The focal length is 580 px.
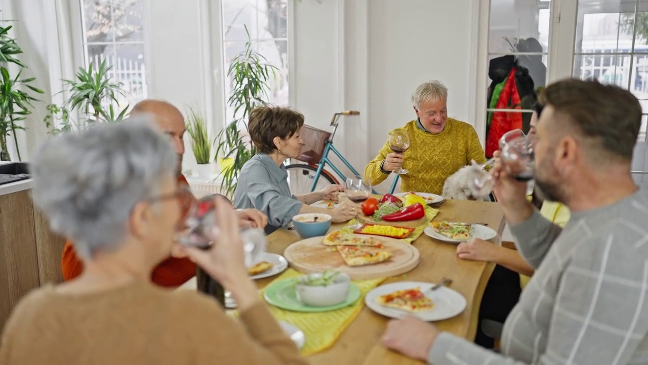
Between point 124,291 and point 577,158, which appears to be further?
point 577,158

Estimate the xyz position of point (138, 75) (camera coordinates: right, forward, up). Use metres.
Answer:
(-1.68, 5.26, 0.97)

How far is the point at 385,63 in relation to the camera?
180 inches

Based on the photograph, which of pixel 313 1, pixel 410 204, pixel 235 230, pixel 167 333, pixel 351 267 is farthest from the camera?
pixel 313 1

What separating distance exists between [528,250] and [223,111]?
12.4 ft

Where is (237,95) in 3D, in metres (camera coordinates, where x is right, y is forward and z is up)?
(-0.69, 4.63, 0.69)

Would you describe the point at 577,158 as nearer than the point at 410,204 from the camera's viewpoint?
Yes

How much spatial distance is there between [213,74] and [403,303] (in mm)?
3900

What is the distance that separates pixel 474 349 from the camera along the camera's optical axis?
1270 millimetres

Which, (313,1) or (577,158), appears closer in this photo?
(577,158)

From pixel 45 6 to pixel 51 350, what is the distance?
199 inches

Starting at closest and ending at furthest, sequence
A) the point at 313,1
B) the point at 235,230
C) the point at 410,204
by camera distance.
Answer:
the point at 235,230, the point at 410,204, the point at 313,1

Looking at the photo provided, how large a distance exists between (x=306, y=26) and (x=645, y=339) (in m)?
3.82

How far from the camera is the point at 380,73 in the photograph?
4609 millimetres

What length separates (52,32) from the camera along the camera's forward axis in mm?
5211

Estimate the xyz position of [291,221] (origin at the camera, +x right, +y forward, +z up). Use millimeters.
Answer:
(-132, 2369, -161)

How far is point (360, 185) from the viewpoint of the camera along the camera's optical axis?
2.52m

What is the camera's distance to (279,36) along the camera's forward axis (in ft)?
16.0

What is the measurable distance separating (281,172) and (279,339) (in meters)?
1.71

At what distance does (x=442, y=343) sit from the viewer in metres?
1.28

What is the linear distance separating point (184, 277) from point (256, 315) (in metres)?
0.94

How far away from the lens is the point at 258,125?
108 inches

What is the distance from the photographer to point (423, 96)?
11.4 feet
